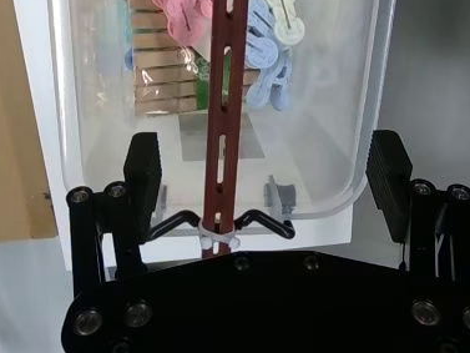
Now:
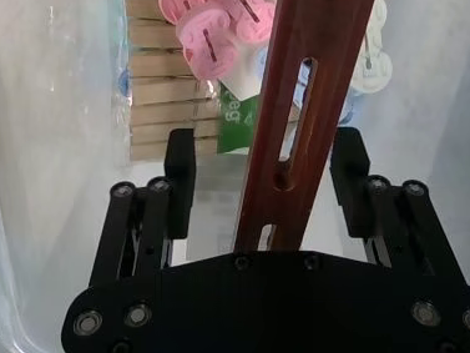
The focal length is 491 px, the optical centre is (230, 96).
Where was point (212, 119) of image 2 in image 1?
[191, 80]
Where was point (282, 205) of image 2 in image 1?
[234, 27]
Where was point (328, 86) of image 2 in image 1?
out of view
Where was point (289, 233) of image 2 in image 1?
[241, 46]
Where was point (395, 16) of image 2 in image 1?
out of view
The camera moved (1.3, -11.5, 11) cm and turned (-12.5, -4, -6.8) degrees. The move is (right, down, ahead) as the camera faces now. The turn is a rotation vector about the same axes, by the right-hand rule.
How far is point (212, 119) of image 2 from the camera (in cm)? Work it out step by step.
In image 1: (191, 80)
Lens distortion: small
With the camera's turn undone = (191, 80) rotated by (12.5, 4, 6.8) degrees = (233, -32)
Disparity in y = -32 - 119 = -151 px
Pixels from centre = -32 - 96 = -128 px
Depth = (focal length × move down - pixels from centre × move ahead) / disparity = (491 × (-11.5) - (-128) × 11) / (-151) = (-5646.5 - (-1408)) / (-151) = -4238.5 / (-151) = 28.1 cm
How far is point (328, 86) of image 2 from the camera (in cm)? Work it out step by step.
In image 1: out of view, so can't triangulate
Depth by eye ≈ 12.3 cm
